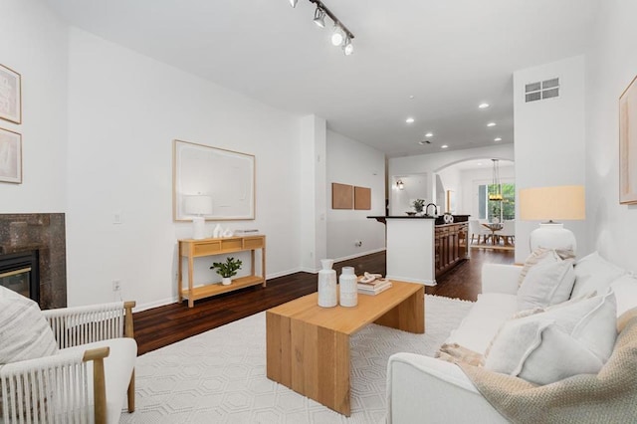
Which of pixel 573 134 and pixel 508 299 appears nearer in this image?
pixel 508 299

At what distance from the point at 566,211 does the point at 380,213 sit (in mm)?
6044

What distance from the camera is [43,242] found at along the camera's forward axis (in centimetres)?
234

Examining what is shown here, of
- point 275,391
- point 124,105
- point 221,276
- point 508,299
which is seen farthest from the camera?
point 221,276

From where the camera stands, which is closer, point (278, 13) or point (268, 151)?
point (278, 13)

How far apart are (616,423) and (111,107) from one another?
399 centimetres

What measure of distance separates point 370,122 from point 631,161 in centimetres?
437

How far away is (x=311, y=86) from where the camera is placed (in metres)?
4.06

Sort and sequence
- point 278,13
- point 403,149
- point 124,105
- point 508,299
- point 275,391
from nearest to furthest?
point 275,391, point 508,299, point 278,13, point 124,105, point 403,149

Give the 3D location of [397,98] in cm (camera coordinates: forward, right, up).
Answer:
(448, 122, 175)

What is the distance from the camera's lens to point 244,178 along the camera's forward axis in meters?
4.35

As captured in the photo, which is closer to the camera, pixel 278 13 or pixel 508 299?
pixel 508 299

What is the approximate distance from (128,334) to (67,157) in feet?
6.78

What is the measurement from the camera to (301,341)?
173cm

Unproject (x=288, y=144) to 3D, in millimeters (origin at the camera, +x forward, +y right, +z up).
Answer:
(5168, -539, 1192)

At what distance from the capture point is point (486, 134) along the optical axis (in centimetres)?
648

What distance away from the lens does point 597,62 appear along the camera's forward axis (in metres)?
2.64

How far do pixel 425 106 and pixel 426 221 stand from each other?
193 centimetres

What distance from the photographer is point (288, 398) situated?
5.64 feet

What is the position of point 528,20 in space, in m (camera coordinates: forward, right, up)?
(2.66, 1.92, 1.75)

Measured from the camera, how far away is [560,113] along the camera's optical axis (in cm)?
337

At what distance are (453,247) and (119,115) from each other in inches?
224

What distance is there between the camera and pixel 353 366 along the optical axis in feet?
6.82
